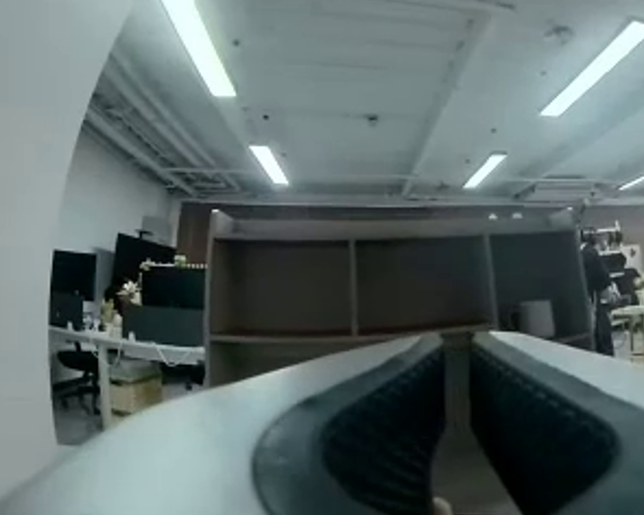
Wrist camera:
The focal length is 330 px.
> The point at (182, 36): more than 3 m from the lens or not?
no
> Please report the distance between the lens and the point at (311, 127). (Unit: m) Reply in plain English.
The distance between the lens and the point at (311, 127) is 3.57 m.
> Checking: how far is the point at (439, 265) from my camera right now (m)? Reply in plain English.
The distance between the lens and the point at (439, 265) is 0.84 m.
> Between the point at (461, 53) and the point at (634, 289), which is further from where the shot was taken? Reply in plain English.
As for the point at (634, 289) and the point at (461, 53), the farther away is the point at (634, 289).
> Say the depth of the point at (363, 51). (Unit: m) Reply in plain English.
The point at (363, 51) has a depth from the camera of 2.23 m.
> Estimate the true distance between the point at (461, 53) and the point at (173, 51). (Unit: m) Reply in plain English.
The real-world distance between the point at (461, 53) and the point at (173, 51) is approximately 2.32 m.
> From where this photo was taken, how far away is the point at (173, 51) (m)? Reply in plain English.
The distance between the camera and the point at (173, 51) comes out to 2.45 m.
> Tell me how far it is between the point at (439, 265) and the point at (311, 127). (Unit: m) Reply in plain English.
The distance separating the point at (439, 265) and the point at (311, 127) is roughly 3.12 m.
